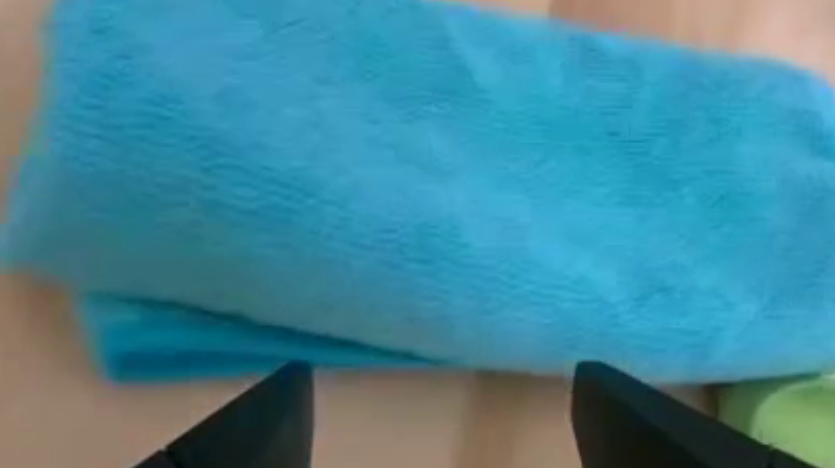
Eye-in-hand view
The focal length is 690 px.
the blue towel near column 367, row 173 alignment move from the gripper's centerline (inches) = left by 0.6, then up by 1.0
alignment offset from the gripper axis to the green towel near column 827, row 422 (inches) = right by 4.1, then down by 1.7
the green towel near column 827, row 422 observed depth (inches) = 7.0
